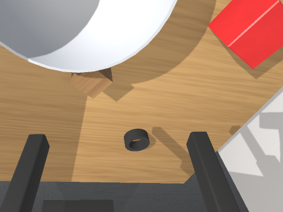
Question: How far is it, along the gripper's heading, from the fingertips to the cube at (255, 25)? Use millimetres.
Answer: Close to 104 mm.

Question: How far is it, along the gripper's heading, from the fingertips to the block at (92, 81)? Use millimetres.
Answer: Close to 109 mm.

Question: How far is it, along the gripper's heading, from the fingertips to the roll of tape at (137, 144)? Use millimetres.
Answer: Close to 152 mm.

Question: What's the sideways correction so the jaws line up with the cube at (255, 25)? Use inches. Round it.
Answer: Probably 5 in to the right.

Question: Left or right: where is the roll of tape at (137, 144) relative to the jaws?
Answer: Right for the roll of tape at (137, 144).

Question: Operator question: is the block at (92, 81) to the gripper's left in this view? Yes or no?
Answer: yes

